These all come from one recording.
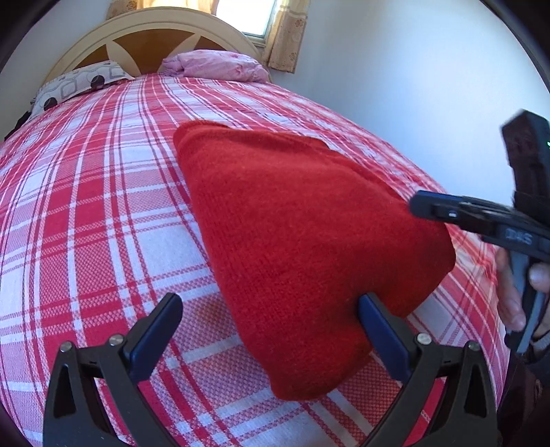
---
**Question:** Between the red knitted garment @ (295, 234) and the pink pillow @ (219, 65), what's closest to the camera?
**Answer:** The red knitted garment

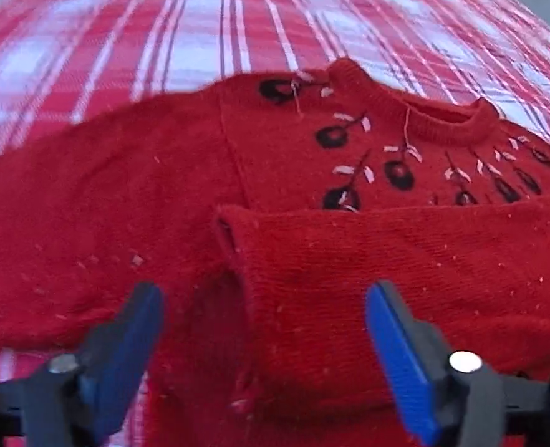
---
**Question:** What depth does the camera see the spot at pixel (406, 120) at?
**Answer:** Approximately 26.3 centimeters

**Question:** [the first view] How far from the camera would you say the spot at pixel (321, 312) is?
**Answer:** Approximately 9.1 centimeters

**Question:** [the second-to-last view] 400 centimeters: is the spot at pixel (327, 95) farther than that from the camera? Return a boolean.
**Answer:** False

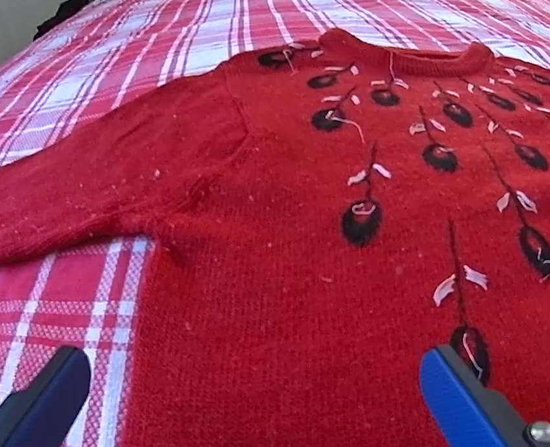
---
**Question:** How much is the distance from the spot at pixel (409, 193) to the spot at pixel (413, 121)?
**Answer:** Approximately 7.6 centimeters

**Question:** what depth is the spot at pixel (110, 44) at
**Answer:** Approximately 49.9 centimeters

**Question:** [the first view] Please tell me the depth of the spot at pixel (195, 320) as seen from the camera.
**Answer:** Approximately 11.3 centimeters

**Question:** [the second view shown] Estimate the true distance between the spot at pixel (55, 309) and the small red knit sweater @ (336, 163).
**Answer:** Approximately 17.5 centimeters

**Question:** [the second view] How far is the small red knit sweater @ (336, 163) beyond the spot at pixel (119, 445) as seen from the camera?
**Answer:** Approximately 10.7 centimeters

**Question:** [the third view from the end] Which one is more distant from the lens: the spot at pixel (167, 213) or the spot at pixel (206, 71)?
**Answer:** The spot at pixel (206, 71)

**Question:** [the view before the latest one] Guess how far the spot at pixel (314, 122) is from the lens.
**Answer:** Approximately 25.0 centimeters

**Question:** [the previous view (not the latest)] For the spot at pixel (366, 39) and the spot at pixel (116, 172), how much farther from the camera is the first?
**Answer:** Approximately 17.7 centimeters

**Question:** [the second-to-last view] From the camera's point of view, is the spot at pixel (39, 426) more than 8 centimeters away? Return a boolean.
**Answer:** False

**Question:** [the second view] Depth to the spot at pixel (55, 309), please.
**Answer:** Approximately 14.5 centimeters

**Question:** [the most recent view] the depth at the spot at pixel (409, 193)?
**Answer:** Approximately 18.6 centimeters

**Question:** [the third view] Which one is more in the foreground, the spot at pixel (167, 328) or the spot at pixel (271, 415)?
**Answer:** The spot at pixel (271, 415)

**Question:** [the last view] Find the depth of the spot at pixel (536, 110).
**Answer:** Approximately 24.4 centimeters

